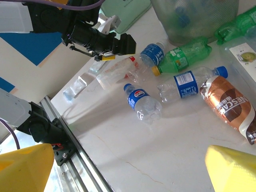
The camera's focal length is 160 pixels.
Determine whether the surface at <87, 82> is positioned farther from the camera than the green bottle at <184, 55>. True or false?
true
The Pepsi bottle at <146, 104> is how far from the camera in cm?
36.2
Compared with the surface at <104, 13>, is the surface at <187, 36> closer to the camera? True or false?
true
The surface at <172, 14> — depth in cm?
41.8
